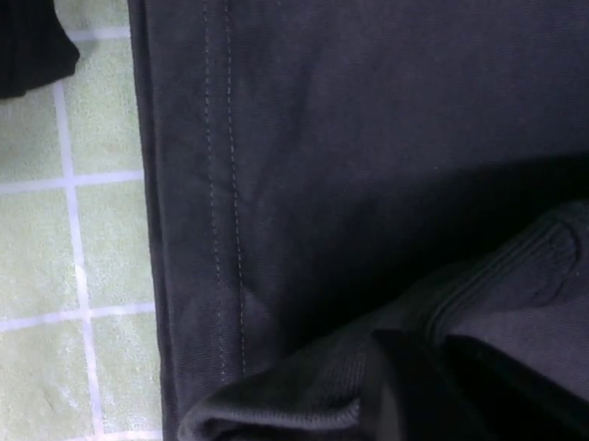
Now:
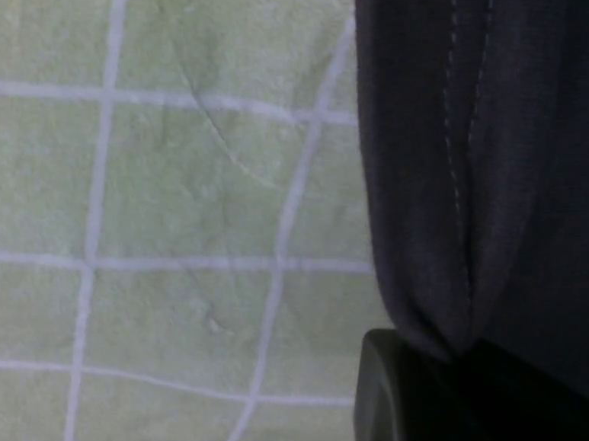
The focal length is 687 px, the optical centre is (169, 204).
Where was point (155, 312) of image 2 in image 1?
out of view
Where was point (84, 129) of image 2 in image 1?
out of view
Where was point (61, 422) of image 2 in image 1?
out of view
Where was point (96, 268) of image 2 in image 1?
out of view
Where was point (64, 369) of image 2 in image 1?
out of view
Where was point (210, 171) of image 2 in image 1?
out of view
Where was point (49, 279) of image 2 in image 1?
out of view
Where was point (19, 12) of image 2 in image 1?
out of view
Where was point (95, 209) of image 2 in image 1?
out of view
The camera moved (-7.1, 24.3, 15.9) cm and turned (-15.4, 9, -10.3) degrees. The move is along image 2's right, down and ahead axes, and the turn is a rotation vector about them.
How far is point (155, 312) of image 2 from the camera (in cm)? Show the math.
Match in image 1: out of view, so can't triangulate
Depth by eye ≈ 18.5 cm
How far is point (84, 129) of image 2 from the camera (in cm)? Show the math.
Match in image 1: out of view, so can't triangulate
Depth by eye ≈ 15.8 cm
